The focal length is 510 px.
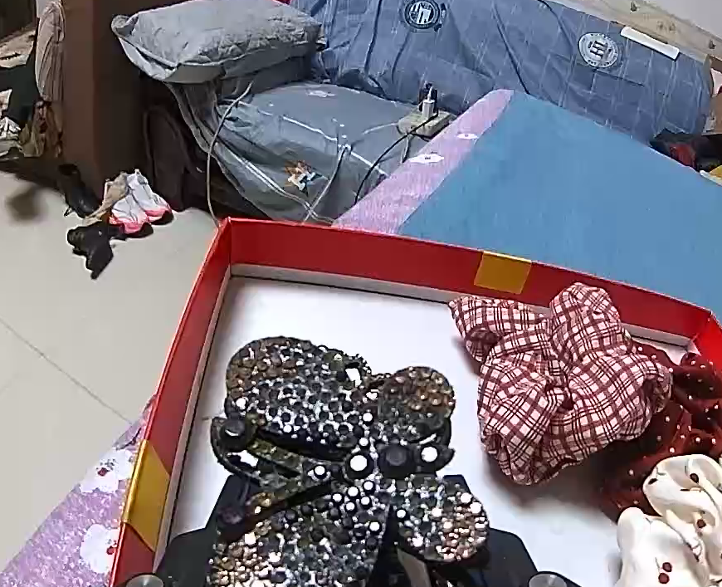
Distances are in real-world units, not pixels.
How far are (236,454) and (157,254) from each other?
5.083 feet

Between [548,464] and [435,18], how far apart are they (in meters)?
1.676

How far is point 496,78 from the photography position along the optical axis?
147.0 cm

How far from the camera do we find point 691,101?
125.3cm

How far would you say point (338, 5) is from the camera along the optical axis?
1.607 m

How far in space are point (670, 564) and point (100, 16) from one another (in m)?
1.654

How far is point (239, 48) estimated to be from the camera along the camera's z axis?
1.333 metres

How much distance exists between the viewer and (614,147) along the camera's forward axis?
1.721ft

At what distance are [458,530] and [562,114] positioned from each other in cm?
61.5

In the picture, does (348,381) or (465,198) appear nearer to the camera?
(348,381)

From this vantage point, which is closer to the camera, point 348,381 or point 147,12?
point 348,381

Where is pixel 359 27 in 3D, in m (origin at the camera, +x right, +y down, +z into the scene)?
(0.001, -0.923, 1.594)

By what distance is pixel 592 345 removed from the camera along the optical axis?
0.528ft

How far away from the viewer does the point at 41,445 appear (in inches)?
37.11

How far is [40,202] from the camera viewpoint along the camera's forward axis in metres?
1.656

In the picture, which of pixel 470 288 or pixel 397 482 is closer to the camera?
pixel 397 482

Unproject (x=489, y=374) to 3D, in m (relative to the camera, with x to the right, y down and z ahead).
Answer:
(0.044, 0.027, 0.168)

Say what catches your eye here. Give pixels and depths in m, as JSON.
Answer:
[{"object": "sofa", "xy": [103, 10], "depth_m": 1.198}, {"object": "red checked scrunchie", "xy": [558, 374], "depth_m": 0.159}, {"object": "large rhinestone hair clip", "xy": [334, 481], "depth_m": 0.069}, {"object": "red box", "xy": [217, 299], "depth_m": 0.198}]
